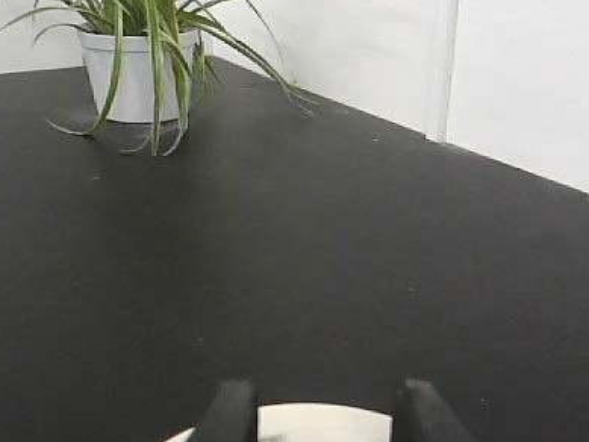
**Question:** depth check: the spot at 470,424 vs the spot at 509,188, which is farther
**Answer:** the spot at 509,188

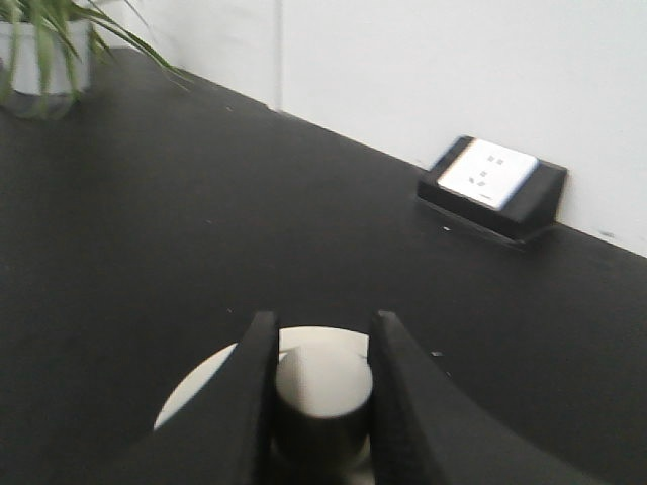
**Question:** depth check: the spot at 127,363 vs the spot at 345,41, which is farther
**Answer:** the spot at 345,41

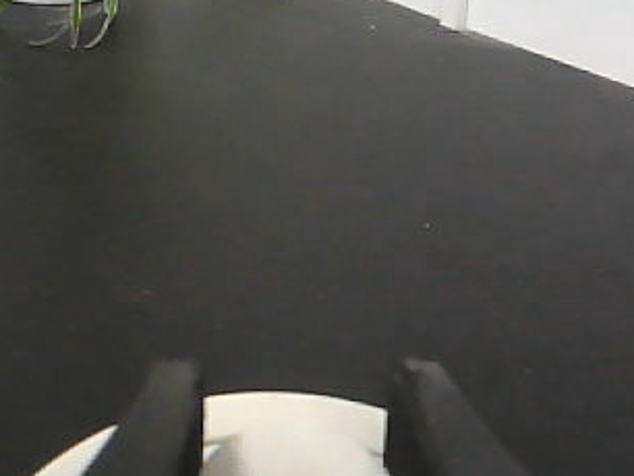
**Question:** depth check: the spot at 579,423 vs the spot at 467,7, which is farther
**Answer:** the spot at 467,7

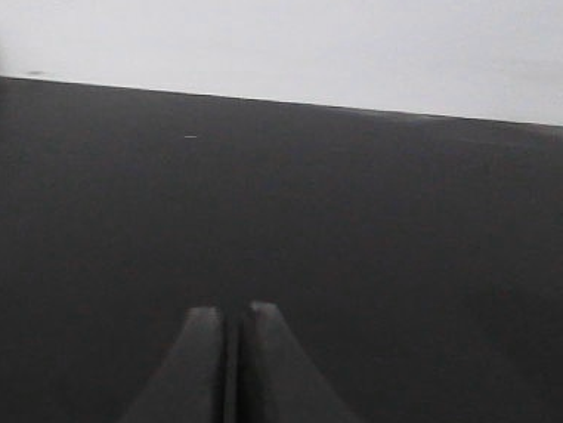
**Question:** depth check: the spot at 274,62 vs the spot at 288,410, which is farther
**Answer:** the spot at 274,62

